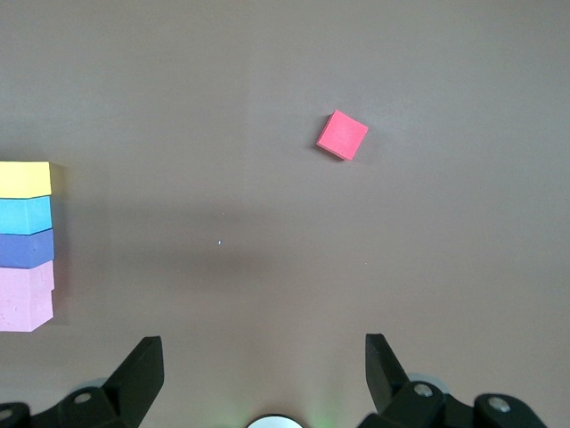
Along the gripper's own axes, the pink block at pixel <343, 134> is offset from the fingertips by 4 in to the right, 6 in up and 16 in forward.
